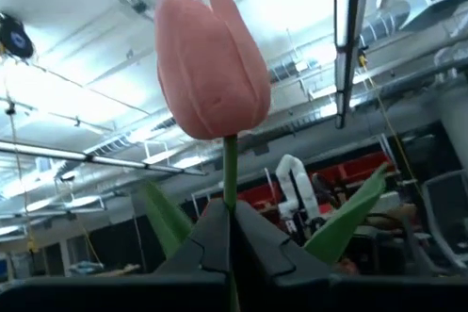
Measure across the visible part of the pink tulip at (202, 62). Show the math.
Real size ≈ 3.2 cm
Opposite edges: (158, 71), (259, 52)
Size in pixels = √((259 - 158)² + (71 - 52)²) = 103 px
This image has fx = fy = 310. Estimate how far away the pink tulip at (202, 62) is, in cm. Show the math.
Distance = focal length · real size / size in pixels = 310 · 3.2 / 103 = 9.6 cm
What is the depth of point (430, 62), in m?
3.912
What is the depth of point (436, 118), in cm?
415.0
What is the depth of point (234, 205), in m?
0.100
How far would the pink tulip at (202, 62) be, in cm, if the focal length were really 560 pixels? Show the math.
Distance = focal length · real size / size in pixels = 560 · 3.2 / 103 = 17.4 cm
